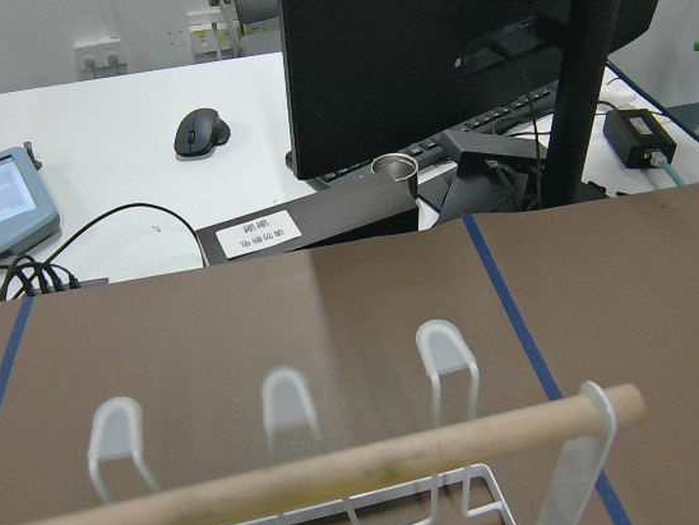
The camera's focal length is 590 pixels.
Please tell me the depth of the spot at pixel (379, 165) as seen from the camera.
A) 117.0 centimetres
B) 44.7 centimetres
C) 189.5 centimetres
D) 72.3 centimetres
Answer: D
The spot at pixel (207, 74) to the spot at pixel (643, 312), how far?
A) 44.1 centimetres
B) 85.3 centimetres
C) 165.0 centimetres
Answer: B
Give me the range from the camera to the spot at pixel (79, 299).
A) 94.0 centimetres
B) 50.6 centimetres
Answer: B
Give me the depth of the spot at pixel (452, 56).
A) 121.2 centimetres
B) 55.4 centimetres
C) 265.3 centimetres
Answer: B
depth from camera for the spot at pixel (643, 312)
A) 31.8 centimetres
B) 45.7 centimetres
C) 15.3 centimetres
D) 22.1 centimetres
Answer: B
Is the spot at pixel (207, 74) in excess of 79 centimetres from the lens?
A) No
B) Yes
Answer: B
